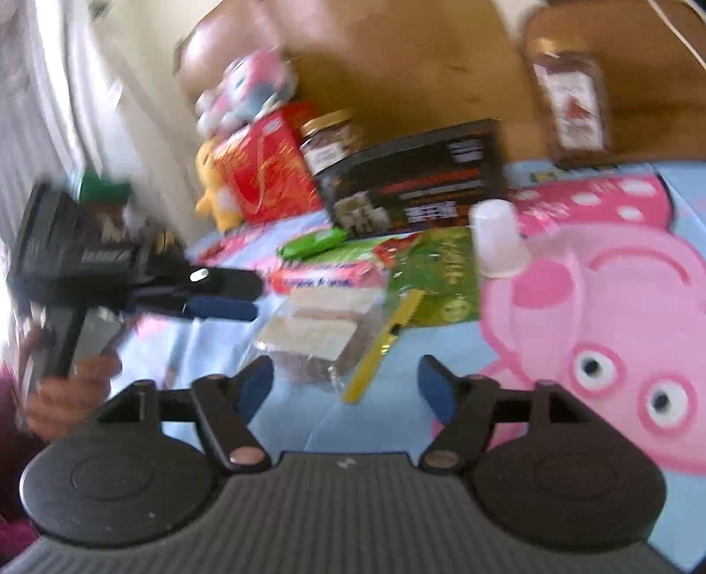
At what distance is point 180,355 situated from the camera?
0.999ft

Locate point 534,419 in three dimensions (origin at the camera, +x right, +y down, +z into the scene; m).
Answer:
(0.046, 0.033, 0.064)

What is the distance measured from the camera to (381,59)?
1.557 ft

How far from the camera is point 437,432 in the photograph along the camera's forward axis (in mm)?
138

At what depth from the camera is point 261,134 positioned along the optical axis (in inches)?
20.79

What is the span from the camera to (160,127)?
78.6 centimetres

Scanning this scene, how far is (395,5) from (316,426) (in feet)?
1.937

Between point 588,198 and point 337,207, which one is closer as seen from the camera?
point 588,198

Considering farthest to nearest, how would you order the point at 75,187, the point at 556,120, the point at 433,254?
the point at 75,187, the point at 556,120, the point at 433,254

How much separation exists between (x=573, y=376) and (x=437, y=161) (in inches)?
8.45

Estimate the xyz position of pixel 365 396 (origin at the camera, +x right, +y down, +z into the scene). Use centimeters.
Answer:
(1.2, 6.3, 17.5)

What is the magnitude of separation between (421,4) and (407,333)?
51.6 cm

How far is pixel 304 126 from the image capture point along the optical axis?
489 millimetres

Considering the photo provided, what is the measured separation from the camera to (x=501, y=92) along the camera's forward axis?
0.417 m

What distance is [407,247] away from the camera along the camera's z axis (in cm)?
26.5

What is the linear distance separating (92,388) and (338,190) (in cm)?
29.6

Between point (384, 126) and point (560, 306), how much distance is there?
50.1 centimetres

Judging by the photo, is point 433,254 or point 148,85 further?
point 148,85

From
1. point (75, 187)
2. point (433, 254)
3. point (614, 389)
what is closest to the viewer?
point (614, 389)

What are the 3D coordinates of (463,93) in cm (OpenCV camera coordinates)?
(19.7, -31.0, 45.1)

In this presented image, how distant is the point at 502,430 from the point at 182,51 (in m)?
0.974

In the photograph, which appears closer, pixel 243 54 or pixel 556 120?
pixel 556 120

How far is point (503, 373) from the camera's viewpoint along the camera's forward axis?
14.7cm
